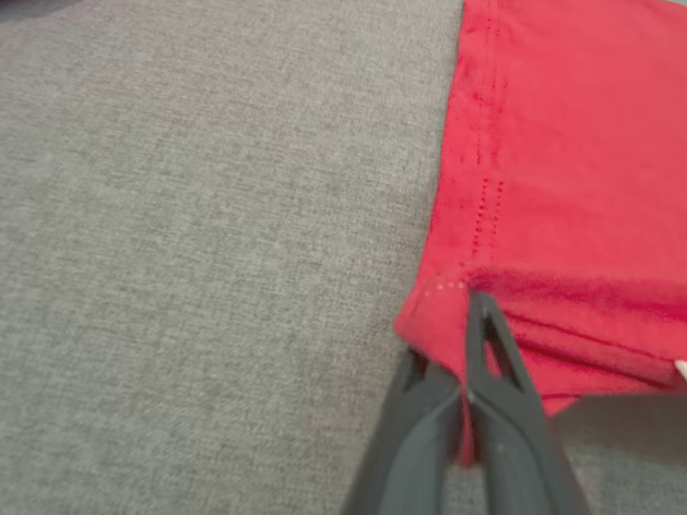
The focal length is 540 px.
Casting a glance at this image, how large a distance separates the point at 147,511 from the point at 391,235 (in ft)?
0.289

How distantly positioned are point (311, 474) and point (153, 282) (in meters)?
0.063

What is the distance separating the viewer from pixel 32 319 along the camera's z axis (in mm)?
140

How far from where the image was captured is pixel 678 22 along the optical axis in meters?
0.275

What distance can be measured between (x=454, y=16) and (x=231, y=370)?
0.197m

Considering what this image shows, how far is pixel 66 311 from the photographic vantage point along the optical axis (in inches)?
5.58

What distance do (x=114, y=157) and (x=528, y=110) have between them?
0.458 feet

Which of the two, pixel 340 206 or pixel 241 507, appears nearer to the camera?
pixel 241 507

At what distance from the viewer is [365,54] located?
0.215 metres

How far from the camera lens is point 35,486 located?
0.121 meters

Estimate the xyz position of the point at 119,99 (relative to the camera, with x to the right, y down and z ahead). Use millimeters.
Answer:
(-69, -50, 188)

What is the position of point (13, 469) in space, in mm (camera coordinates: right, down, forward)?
(-66, 43, 122)

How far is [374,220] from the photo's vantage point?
160 mm

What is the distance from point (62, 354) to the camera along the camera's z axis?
0.445 ft

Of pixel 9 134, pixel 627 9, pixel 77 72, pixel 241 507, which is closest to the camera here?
pixel 241 507

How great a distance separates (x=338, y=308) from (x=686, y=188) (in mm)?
134

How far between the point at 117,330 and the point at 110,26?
0.131 m

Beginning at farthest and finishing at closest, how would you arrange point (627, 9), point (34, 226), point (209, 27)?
point (627, 9) → point (209, 27) → point (34, 226)

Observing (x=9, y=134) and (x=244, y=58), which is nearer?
(x=9, y=134)

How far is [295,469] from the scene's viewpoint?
0.121 m

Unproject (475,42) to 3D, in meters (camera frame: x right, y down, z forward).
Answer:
(0.056, -0.093, 0.224)

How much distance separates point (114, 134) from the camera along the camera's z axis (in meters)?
0.178

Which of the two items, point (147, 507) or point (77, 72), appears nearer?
point (147, 507)
